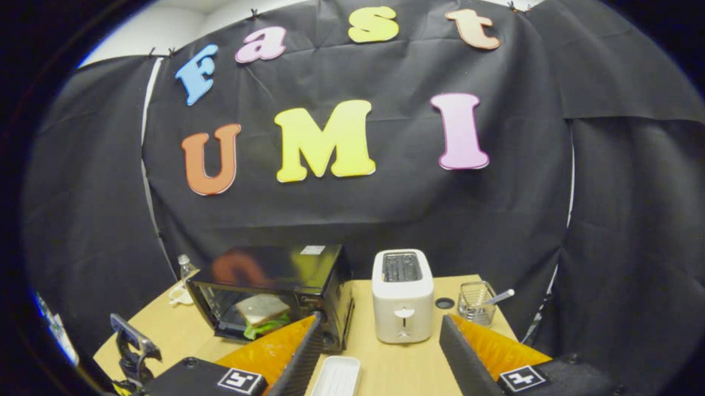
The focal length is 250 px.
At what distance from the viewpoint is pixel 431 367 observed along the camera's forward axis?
0.32 meters

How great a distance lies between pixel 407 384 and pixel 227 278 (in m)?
0.43

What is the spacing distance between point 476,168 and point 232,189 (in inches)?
34.86

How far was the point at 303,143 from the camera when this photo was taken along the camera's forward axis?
815 millimetres

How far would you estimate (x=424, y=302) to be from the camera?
381mm

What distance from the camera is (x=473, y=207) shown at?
0.72m

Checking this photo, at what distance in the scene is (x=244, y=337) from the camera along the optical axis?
0.41m

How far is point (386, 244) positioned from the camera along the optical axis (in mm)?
794

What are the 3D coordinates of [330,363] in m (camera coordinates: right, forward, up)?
(-0.050, 0.352, -0.348)

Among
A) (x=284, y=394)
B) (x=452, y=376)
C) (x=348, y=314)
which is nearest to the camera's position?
(x=284, y=394)

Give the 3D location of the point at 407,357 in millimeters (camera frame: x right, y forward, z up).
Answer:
(100, 357, -342)

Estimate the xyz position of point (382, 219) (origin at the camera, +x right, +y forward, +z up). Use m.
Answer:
(0.098, 0.786, -0.080)

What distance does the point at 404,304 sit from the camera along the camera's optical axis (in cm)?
38.2

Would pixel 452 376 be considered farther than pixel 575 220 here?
No

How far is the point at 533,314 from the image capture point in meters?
0.71

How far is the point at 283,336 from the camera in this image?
0.368 feet

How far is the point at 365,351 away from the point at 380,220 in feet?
1.58

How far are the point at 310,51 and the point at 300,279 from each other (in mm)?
889

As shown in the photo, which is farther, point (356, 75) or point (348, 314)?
point (356, 75)

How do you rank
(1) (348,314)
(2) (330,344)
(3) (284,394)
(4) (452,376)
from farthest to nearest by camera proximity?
(1) (348,314) > (2) (330,344) > (4) (452,376) > (3) (284,394)

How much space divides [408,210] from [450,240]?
0.609 ft

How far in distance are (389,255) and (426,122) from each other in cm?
49.0
